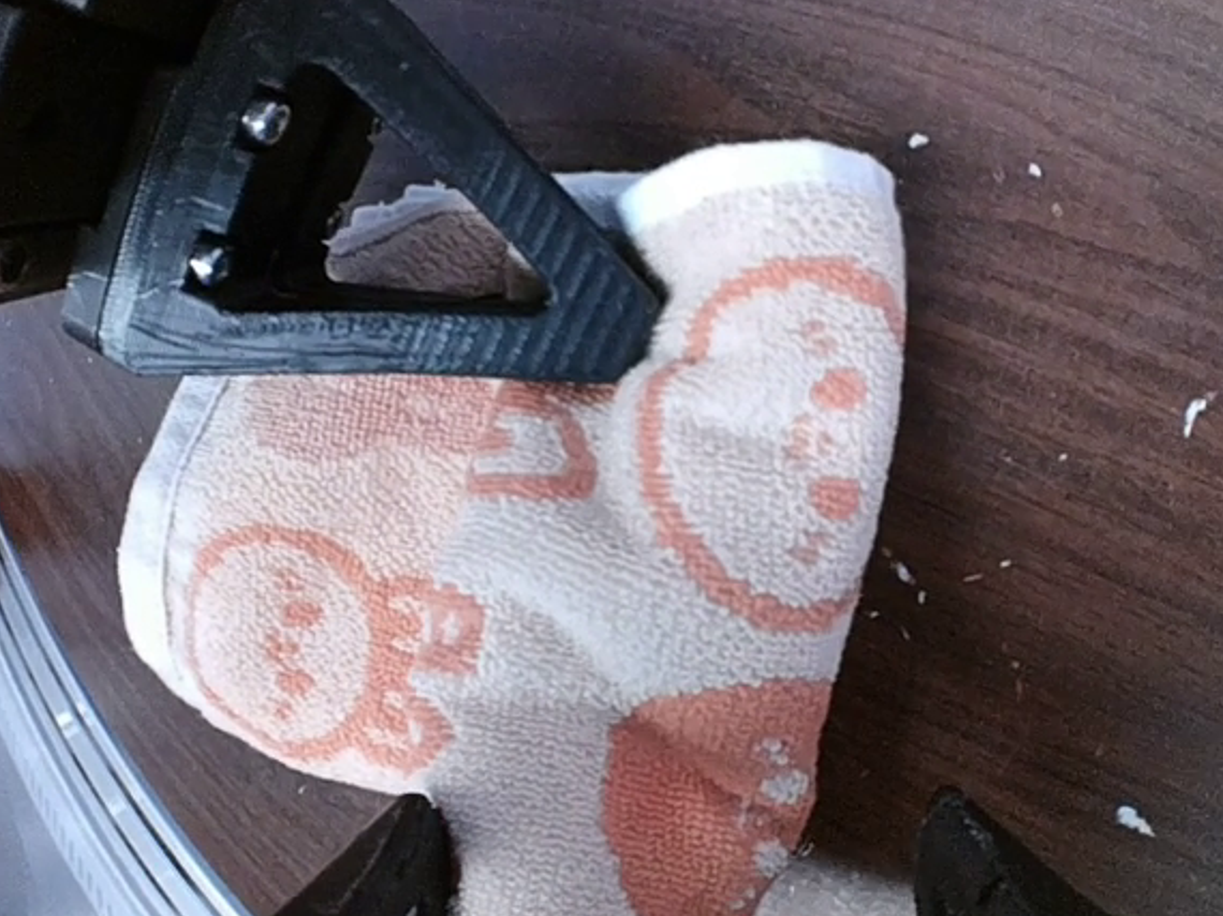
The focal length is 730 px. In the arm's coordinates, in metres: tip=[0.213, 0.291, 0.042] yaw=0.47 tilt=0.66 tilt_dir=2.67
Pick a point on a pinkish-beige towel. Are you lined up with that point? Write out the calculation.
Pinkish-beige towel: at (554, 610)
Where the gripper would land if it went straight down: (679, 835)
Offset right in the picture ≈ -0.016 m
Offset up in the picture ≈ 0.033 m
Picture right, in the arm's axes = (cos(yaw), sin(yaw)) = (cos(0.47), sin(0.47)) = (0.892, 0.453)
Picture up, in the arm's axes = (-sin(yaw), cos(yaw)) = (-0.453, 0.892)
Move = offset right · picture right + offset up · picture up = -0.016 · (0.892, 0.453) + 0.033 · (-0.453, 0.892) = (-0.029, 0.022) m
Target = tip + move = (0.213, 0.291) + (-0.029, 0.022) = (0.184, 0.313) m
Distance to move = √((-0.029)² + 0.022²) = 0.036 m
Lined up (within 0.02 m)? 0.036 ≥ 0.02, so no
